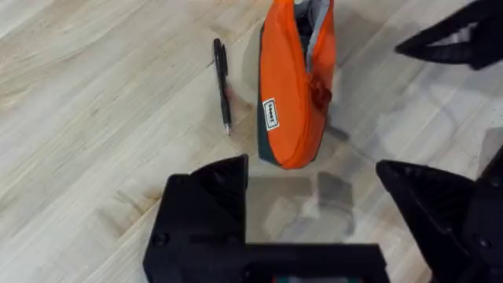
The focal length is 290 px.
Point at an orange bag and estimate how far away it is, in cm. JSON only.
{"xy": [297, 36], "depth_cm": 32.6}
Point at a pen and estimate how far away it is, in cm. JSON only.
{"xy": [218, 47], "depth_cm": 40.5}
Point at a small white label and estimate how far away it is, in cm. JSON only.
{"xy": [269, 105], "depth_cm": 35.6}
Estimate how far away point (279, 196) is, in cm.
37.4
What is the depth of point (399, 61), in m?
0.43
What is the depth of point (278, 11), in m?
0.36
